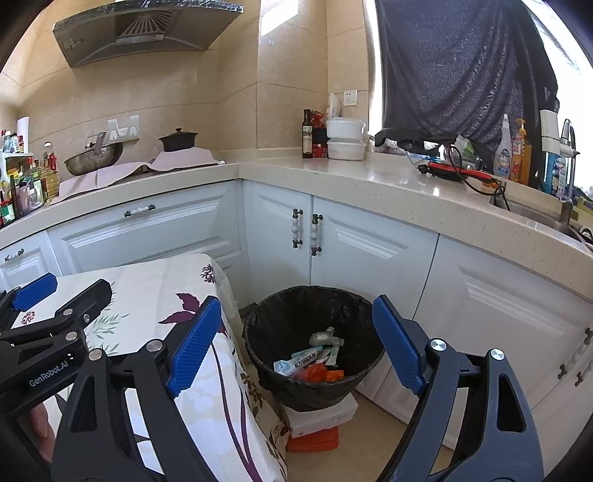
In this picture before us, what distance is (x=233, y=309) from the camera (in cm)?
63.7

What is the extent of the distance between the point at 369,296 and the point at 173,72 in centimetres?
147.3

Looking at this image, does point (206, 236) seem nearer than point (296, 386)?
No

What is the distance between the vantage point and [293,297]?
517mm

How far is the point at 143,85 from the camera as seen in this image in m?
0.831

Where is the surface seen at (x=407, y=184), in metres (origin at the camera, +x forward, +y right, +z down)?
(0.419, 0.224, -0.113)

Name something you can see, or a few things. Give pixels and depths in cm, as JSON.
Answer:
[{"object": "pale stone counter", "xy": [370, 182], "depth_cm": 41.8}, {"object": "black plastic liner", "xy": [314, 341], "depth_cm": 50.5}, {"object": "flowered cloth", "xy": [207, 370], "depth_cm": 23.6}, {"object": "trash", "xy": [311, 361], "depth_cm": 45.9}, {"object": "orange box", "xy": [314, 426], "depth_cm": 44.9}]

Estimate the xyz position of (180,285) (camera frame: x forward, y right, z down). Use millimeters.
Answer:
(402, -231, 89)

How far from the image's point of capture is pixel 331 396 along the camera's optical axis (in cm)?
32.2

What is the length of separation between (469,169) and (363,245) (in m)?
0.401

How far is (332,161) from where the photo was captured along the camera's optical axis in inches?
34.85

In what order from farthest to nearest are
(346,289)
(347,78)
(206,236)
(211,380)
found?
(347,78)
(206,236)
(346,289)
(211,380)

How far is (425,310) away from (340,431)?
50.9 centimetres

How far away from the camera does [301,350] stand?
504 millimetres

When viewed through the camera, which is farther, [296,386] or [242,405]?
[296,386]

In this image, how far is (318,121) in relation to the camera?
96.9 centimetres

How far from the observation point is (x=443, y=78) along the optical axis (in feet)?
2.145

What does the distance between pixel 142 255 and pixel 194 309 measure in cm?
53.6
